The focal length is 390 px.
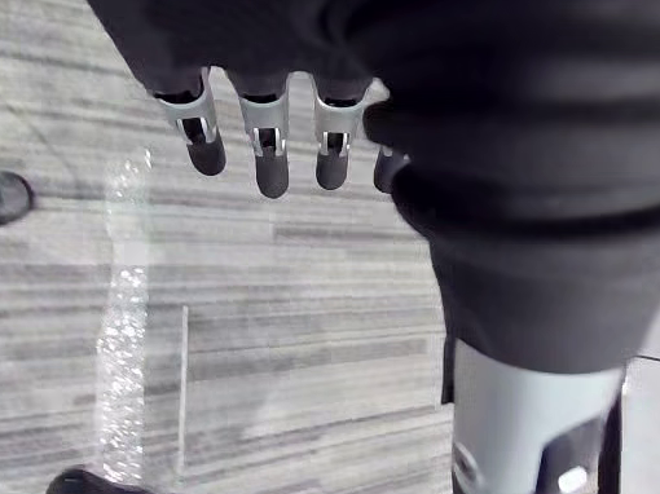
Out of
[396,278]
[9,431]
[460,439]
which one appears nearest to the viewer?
[460,439]

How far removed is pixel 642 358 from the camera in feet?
3.171

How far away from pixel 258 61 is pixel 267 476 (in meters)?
0.694

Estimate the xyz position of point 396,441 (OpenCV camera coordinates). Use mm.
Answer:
(127, 372, 762)

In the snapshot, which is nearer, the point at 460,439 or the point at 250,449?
the point at 460,439

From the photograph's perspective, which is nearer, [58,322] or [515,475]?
[515,475]

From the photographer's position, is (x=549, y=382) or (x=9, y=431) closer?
(x=549, y=382)

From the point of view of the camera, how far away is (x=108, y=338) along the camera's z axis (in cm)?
52.6

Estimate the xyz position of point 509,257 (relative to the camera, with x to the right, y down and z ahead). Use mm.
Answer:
(25, 2, 55)

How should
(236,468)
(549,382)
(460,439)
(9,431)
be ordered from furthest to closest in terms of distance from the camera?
1. (236,468)
2. (9,431)
3. (460,439)
4. (549,382)

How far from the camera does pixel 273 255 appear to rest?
0.627m

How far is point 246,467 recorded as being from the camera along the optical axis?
621 mm

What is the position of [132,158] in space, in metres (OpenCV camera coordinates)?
(-0.272, -0.122, 0.531)

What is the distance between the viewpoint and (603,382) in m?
0.069

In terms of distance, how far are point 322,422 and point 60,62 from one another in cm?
66.4

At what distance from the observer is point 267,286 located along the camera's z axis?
0.624 metres

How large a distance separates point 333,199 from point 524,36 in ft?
2.084

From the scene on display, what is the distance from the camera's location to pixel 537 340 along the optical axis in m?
0.063

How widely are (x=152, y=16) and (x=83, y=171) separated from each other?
53.0 cm

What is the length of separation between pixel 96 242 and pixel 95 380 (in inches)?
7.27

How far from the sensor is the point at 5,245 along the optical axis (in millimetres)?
474

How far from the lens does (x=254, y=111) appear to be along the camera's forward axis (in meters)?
0.134

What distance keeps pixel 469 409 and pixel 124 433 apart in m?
0.596
